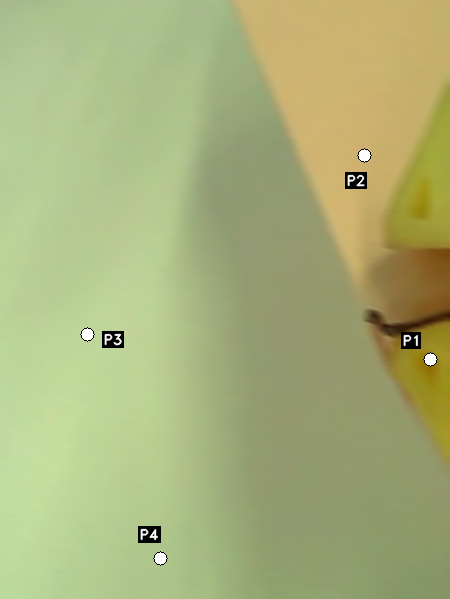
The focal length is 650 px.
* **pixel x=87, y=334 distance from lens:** 26 cm.
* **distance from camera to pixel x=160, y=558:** 19 cm.
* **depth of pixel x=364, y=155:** 11 cm.
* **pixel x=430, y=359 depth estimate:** 8 cm.
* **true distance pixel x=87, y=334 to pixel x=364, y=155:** 18 cm.
